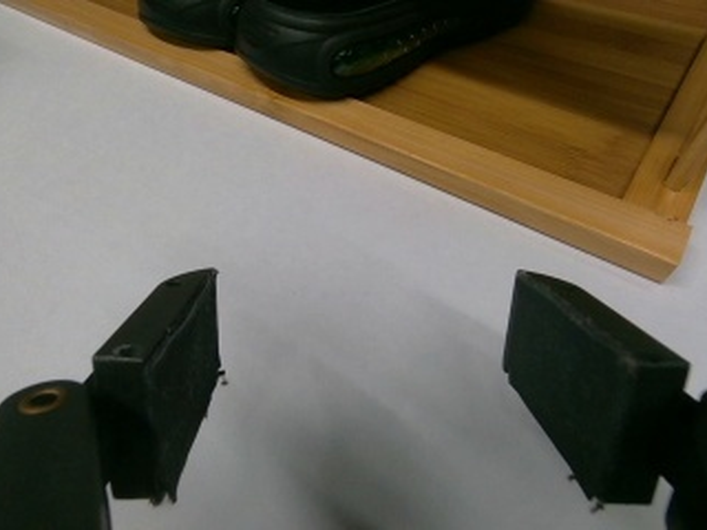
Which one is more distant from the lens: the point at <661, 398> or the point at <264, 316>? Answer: The point at <264, 316> lies farther out.
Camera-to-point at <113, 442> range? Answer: The depth is 2.6 inches.
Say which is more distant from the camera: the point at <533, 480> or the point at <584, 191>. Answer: I think the point at <584, 191>.
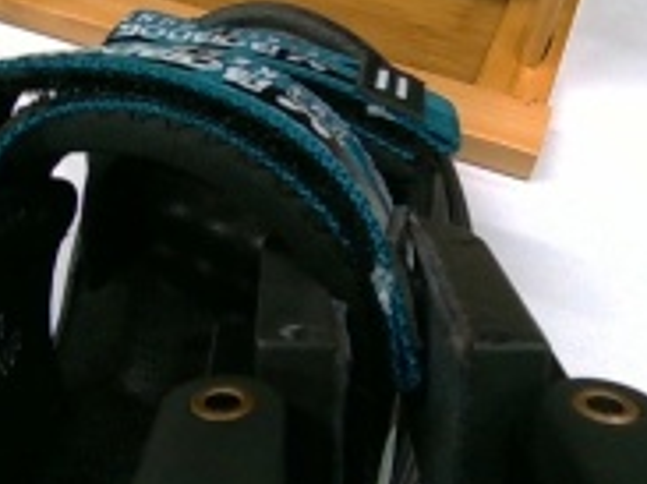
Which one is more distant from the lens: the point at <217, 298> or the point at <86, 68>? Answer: The point at <217, 298> lies farther out.
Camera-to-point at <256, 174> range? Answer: The depth is 3.4 inches.
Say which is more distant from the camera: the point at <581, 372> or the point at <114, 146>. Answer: I think the point at <581, 372>.
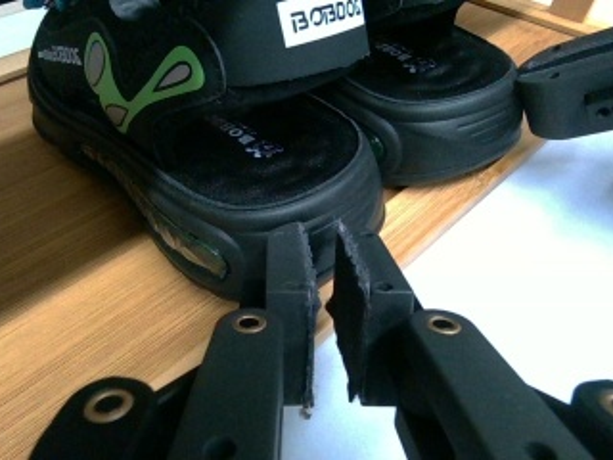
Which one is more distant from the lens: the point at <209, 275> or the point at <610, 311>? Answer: The point at <610, 311> lies farther out.
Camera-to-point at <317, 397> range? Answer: The depth is 4.6 inches.
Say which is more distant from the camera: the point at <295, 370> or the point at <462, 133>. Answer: I think the point at <462, 133>.
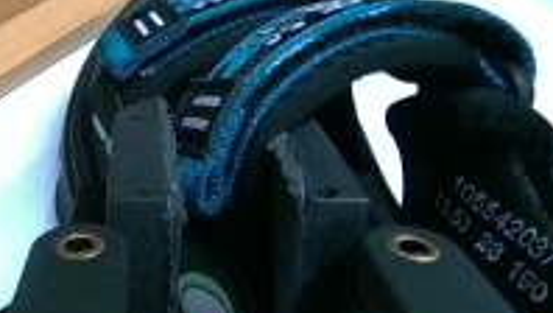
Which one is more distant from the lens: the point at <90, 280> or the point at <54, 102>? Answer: The point at <54, 102> lies farther out.
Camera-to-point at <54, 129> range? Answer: The depth is 7.3 inches.
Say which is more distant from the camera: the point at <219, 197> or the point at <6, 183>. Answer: I think the point at <6, 183>.
